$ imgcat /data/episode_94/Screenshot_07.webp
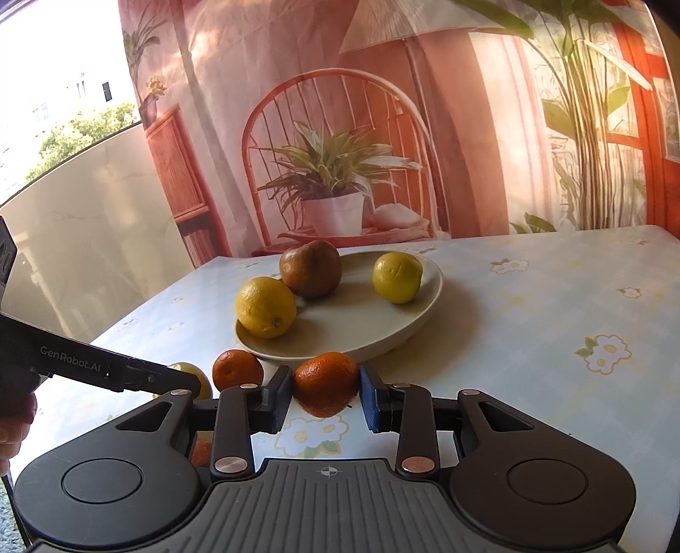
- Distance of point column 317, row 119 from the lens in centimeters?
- 52.4 cm
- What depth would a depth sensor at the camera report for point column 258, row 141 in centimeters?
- 60.3 cm
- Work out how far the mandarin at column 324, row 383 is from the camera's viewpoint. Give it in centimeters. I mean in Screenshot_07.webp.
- 12.8 cm
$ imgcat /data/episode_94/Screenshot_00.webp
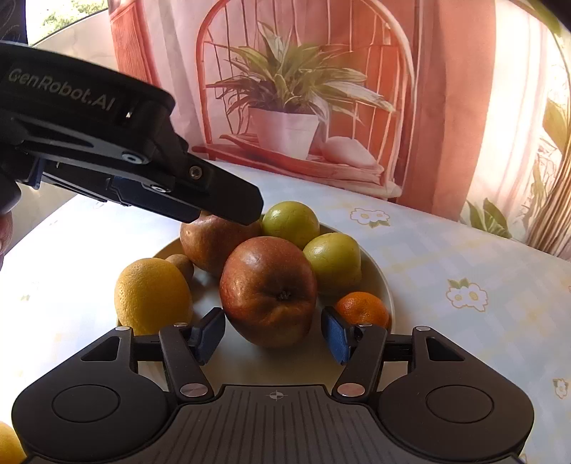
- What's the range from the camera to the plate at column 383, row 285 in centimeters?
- 17.1 cm
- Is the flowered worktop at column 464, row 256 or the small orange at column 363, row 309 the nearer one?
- the small orange
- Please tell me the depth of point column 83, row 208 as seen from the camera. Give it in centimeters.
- 35.9 cm
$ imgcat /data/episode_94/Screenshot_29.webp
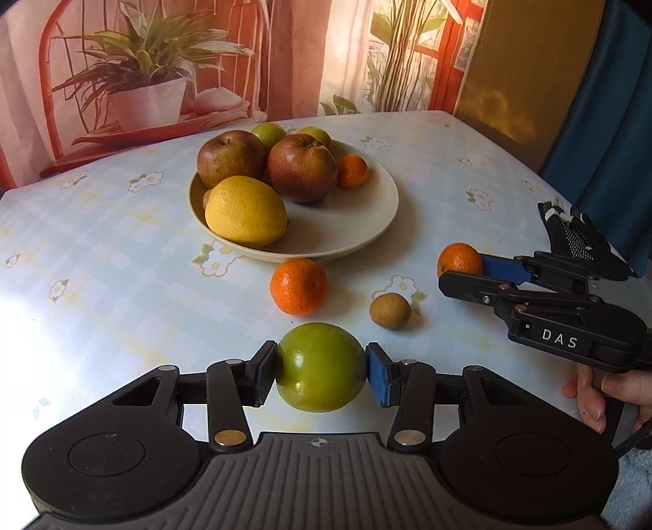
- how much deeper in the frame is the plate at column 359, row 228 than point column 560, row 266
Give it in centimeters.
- 8.7 cm
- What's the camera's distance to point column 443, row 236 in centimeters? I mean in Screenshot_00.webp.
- 24.7 cm
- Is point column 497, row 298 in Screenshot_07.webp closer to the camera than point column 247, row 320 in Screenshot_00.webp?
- no
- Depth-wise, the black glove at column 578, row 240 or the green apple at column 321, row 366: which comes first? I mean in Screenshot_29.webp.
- the green apple
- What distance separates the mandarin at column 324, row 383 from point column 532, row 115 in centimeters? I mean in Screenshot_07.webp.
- 52.0 cm
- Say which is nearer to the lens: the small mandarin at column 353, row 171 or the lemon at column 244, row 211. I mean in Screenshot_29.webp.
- the lemon
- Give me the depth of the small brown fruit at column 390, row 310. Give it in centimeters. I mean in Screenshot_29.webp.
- 19.7 cm
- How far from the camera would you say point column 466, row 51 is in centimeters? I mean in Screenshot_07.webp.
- 35.2 cm
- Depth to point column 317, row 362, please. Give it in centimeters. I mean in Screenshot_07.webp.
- 13.4 cm
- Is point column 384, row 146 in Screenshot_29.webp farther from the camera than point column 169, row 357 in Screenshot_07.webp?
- yes
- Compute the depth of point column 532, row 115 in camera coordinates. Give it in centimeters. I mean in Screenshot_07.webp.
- 36.5 cm
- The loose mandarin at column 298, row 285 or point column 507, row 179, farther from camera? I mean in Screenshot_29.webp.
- point column 507, row 179
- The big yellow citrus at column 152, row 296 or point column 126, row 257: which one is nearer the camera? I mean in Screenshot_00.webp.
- the big yellow citrus at column 152, row 296
